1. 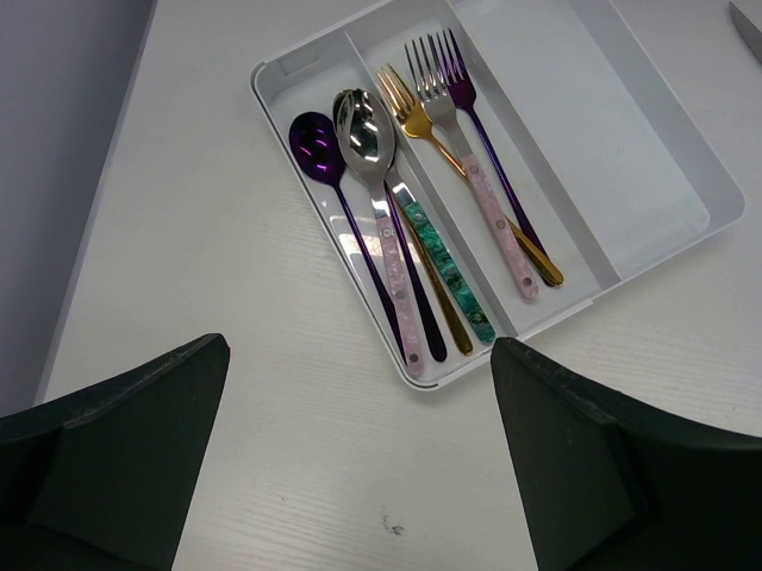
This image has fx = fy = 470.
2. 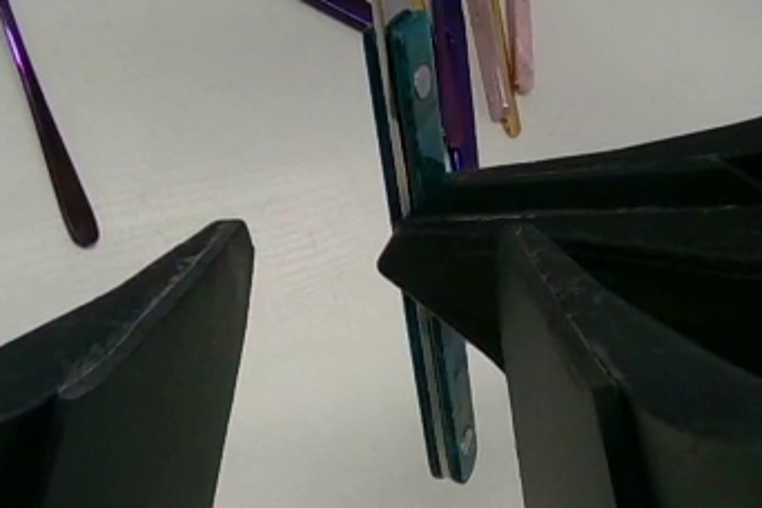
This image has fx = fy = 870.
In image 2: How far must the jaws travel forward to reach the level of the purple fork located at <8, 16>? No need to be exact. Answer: Along the tool axis, the purple fork located at <8, 16> sits beyond the tool tip by 17 cm.
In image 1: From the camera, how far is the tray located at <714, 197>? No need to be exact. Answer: Measured from the camera, the tray located at <714, 197> is 33 cm away.
